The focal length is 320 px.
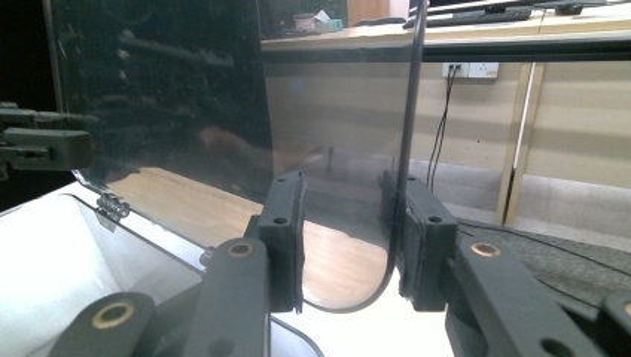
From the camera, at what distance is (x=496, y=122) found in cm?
110.7

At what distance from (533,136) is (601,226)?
49.9cm

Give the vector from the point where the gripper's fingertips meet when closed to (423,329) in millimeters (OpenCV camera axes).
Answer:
(63, 91, 99)

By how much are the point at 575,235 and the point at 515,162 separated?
14.84 inches

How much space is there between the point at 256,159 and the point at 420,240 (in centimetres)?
9.7

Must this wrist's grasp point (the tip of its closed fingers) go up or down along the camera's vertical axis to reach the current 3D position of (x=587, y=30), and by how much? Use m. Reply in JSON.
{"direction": "up", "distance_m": 0.408}

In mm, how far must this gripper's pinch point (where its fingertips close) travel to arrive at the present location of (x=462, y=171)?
1720

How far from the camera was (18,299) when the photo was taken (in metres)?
0.22

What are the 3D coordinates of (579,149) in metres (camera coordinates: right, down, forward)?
(0.847, -0.093, 1.022)

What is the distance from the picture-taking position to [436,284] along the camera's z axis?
0.08 meters

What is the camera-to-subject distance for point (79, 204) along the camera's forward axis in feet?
0.69

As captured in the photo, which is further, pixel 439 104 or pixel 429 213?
pixel 439 104

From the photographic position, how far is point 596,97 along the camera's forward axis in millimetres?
937

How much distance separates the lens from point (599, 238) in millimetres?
1166

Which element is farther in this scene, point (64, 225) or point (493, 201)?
point (493, 201)

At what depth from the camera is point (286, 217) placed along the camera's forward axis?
0.08 metres

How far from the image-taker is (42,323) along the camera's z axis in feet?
0.77

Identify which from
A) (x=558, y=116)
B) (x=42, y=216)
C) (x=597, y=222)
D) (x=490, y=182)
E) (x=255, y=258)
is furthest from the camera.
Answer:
(x=490, y=182)

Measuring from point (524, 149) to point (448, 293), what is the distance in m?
1.25

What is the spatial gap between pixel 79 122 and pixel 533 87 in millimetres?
1183

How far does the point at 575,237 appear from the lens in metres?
1.18

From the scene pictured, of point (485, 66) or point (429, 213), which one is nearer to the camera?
point (429, 213)

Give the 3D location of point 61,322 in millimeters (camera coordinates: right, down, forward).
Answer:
(-188, 107, 239)

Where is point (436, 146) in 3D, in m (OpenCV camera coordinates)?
(0.475, -0.125, 1.248)

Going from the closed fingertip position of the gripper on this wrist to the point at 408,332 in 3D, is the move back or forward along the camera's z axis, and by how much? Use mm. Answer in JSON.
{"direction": "forward", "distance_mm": 97}

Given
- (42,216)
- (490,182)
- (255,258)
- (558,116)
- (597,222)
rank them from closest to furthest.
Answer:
(255,258) → (42,216) → (558,116) → (597,222) → (490,182)
